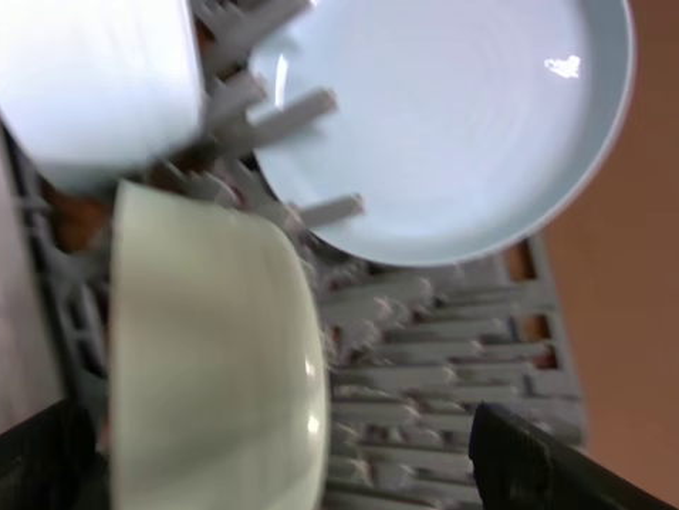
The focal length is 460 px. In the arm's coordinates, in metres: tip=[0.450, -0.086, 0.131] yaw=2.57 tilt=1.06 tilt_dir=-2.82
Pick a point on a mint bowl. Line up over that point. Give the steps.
Mint bowl: pixel (210, 355)
Where the gripper would land: (242, 422)
Gap right in the picture ≈ -0.009 m
Gap up in the picture ≈ 0.013 m
Picture right, in the arm's axes = (cos(yaw), sin(yaw)) = (cos(2.57), sin(2.57)) = (-0.841, 0.541)
Picture up, in the arm's axes = (-sin(yaw), cos(yaw)) = (-0.541, -0.841)
Move = gap right × picture right + gap up × picture up = -0.009 × (-0.841, 0.541) + 0.013 × (-0.541, -0.841) = (0.001, -0.016) m
Target = tip + move = (0.450, -0.086) + (0.001, -0.016) = (0.451, -0.102) m
Length of the move = √(0.001² + (-0.016)²) = 0.016 m
Lined up before moving (within 0.02 m)? 0.016 < 0.02, so yes
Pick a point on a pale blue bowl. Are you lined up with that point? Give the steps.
Pale blue bowl: pixel (453, 121)
Where the gripper would land: (242, 422)
Gap right in the picture ≈ 0.145 m
Gap up in the picture ≈ 0.150 m
Picture right, in the arm's axes = (cos(yaw), sin(yaw)) = (cos(2.57), sin(2.57)) = (-0.841, 0.541)
Picture up, in the arm's axes = (-sin(yaw), cos(yaw)) = (-0.541, -0.841)
Move = gap right × picture right + gap up × picture up = 0.145 × (-0.841, 0.541) + 0.150 × (-0.541, -0.841) = (-0.203, -0.048) m
Target = tip + move = (0.450, -0.086) + (-0.203, -0.048) = (0.247, -0.134) m
Length of the move = √((-0.203)² + (-0.048)²) = 0.209 m
Lined up (within 0.02 m)? 0.209 ≥ 0.02, so no
